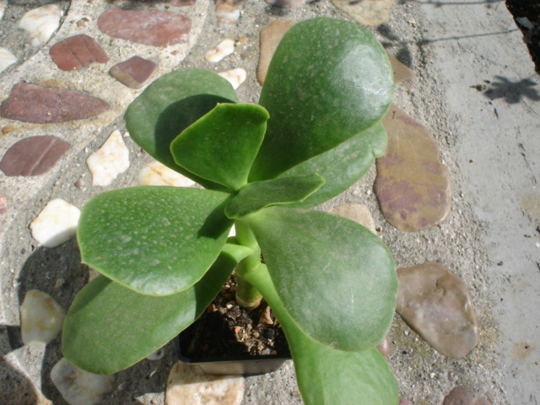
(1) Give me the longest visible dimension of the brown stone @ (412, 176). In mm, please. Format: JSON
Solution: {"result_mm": 89}
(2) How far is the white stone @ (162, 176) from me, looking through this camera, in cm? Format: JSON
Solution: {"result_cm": 49.5}
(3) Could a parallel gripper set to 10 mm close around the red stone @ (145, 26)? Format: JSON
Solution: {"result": false}
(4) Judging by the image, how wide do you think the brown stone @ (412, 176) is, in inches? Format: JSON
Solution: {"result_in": 2.0}
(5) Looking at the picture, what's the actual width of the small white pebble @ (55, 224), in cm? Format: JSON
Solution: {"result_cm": 2.7}
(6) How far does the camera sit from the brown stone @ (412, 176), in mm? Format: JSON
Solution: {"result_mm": 512}
